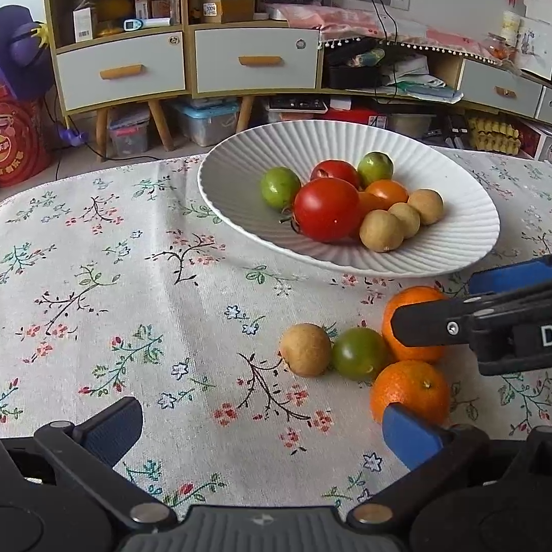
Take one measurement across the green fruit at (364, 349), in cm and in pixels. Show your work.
Real size ≈ 2.6 cm
Edges: (341, 373), (379, 334)
Apparent size = √((379 - 341)² + (373 - 334)²) = 54 px
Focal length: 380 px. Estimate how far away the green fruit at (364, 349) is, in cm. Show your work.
Depth = focal length × real size / apparent size = 380 × 2.6 / 54 = 18.3 cm
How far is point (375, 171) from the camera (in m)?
0.25
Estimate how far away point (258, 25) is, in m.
0.81
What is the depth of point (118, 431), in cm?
11.3
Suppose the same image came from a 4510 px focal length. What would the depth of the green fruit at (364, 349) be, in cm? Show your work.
Depth = focal length × real size / apparent size = 4510 × 2.6 / 54 = 217.1 cm
